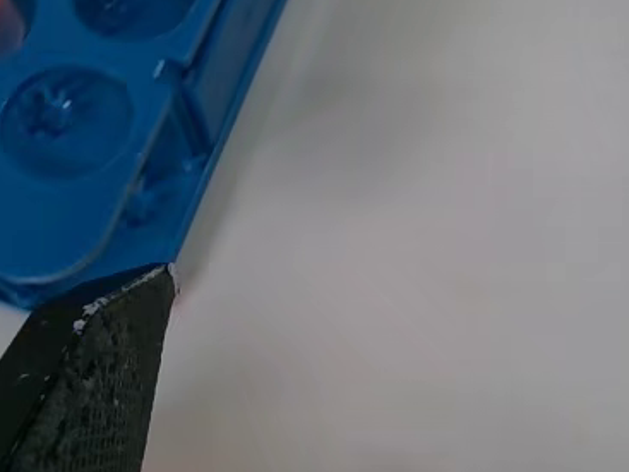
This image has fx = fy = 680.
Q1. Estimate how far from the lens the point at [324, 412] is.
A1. About 16.3 cm

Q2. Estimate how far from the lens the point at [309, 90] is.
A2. About 20.2 cm

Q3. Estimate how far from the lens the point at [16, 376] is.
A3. About 6.7 cm

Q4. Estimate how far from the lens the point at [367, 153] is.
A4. About 19.3 cm

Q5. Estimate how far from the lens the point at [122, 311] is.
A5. About 8.2 cm

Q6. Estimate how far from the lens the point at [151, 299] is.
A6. About 9.3 cm

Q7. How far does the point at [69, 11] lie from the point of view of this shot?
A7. About 15.4 cm

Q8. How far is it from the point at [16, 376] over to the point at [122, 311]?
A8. About 1.7 cm

